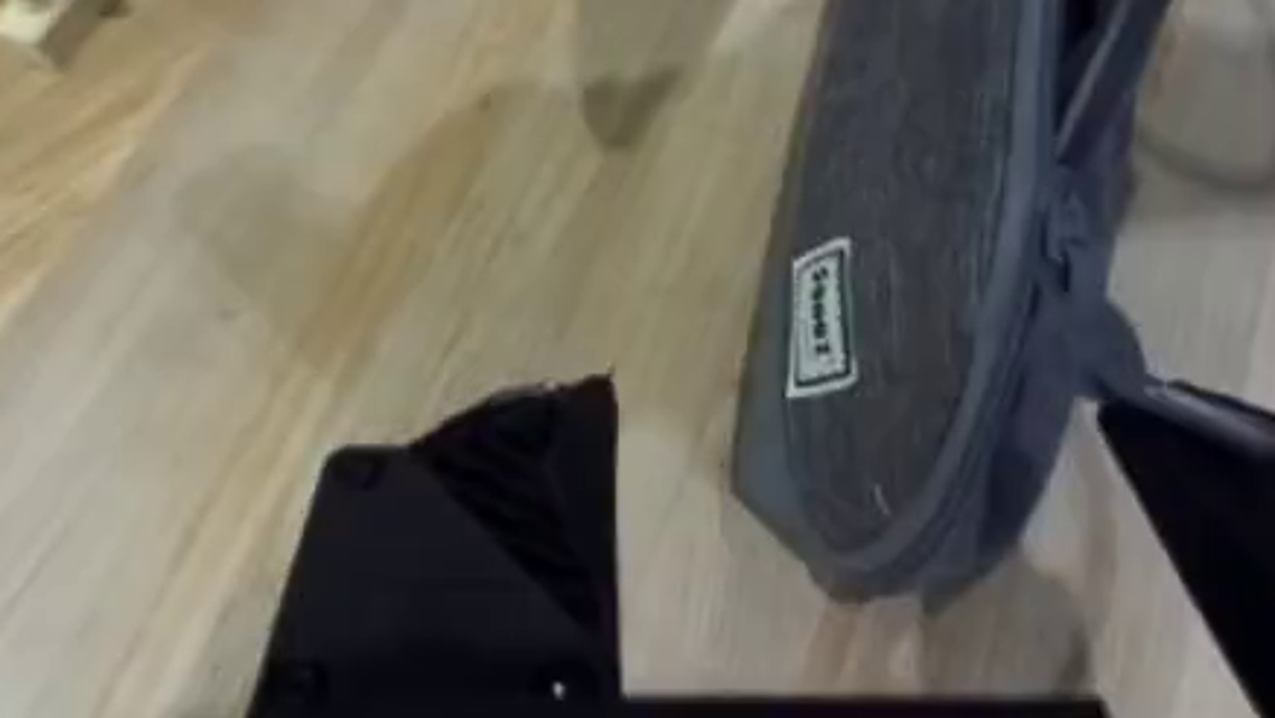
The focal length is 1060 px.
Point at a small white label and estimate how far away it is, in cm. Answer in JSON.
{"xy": [821, 372], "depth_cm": 25.0}
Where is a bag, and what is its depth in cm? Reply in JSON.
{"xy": [938, 328], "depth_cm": 22.2}
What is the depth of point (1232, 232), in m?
0.33
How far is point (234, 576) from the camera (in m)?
0.26
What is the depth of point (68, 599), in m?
0.26
